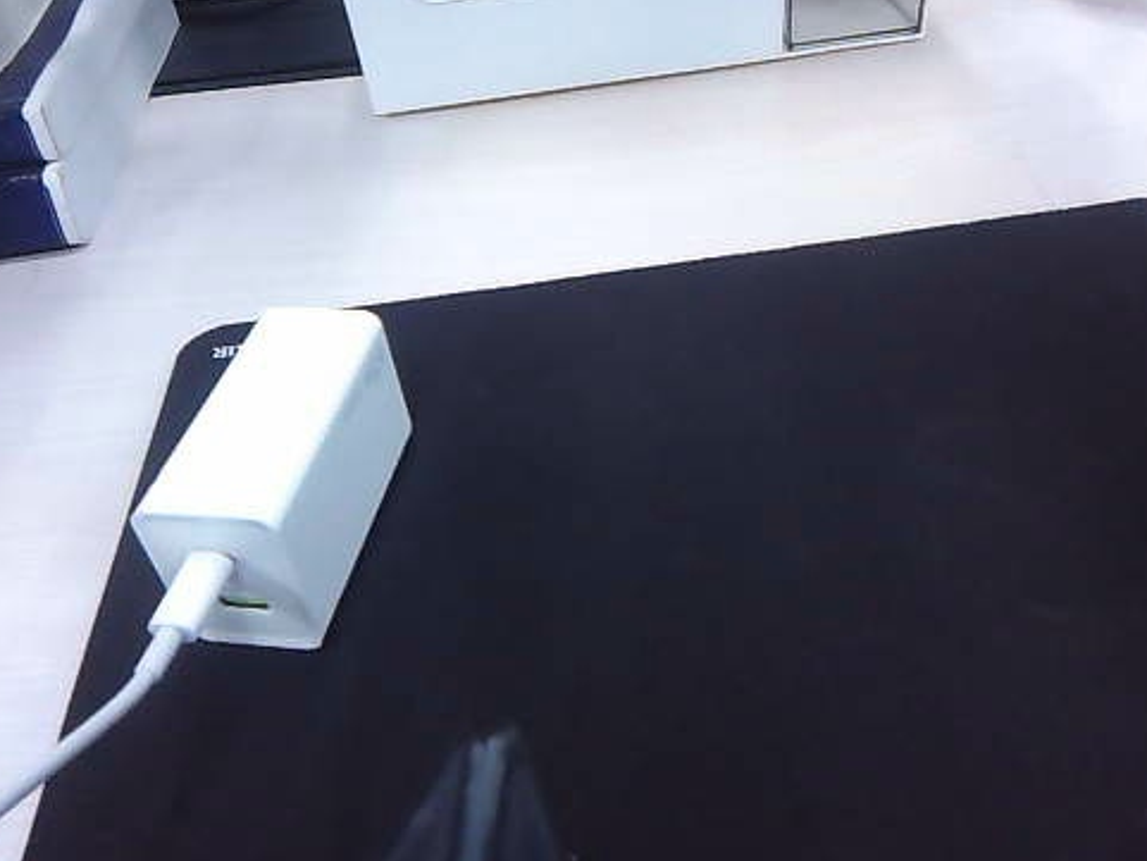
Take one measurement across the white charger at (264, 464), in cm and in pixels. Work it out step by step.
Real span ≈ 4.8 cm
Endpoints: (186, 430), (374, 512)
Span in the image = √((374 − 186)² + (512 − 430)²) = 205 px
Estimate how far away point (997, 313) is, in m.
0.307
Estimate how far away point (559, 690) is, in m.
0.226
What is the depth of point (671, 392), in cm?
29.4
